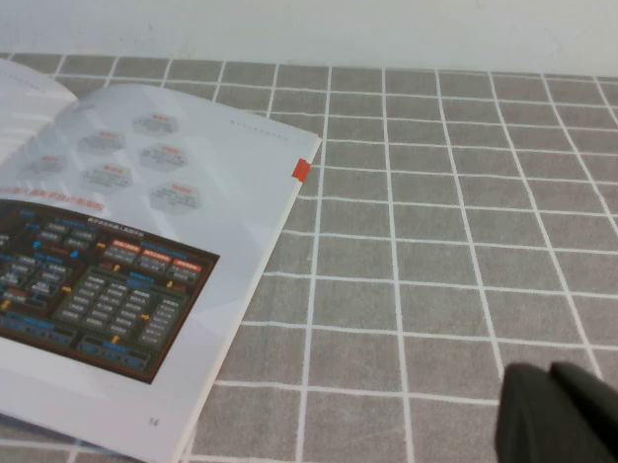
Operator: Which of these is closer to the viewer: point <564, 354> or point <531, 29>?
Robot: point <564, 354>
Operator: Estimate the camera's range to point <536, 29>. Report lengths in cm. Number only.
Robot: 52.6
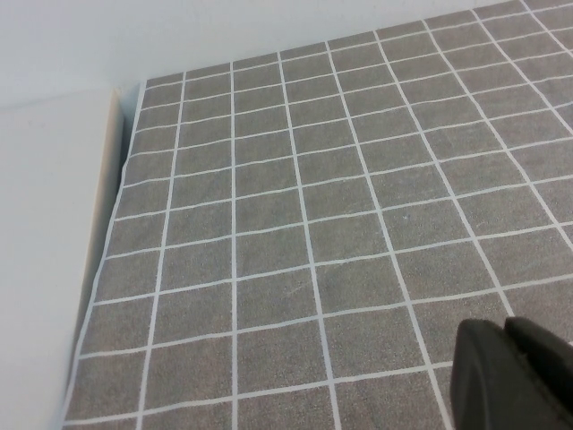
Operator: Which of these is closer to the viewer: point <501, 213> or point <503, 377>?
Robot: point <503, 377>
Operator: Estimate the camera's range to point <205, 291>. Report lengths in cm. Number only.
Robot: 34.3
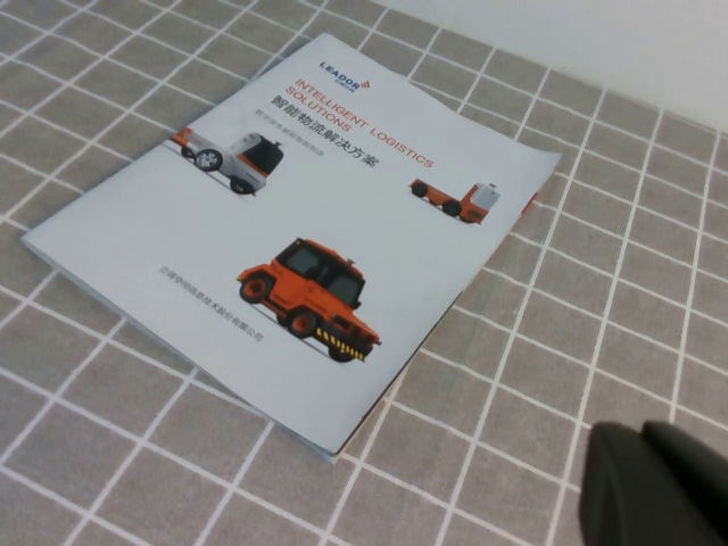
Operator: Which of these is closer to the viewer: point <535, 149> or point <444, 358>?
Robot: point <444, 358>
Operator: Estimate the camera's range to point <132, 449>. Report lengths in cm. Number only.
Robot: 32.2
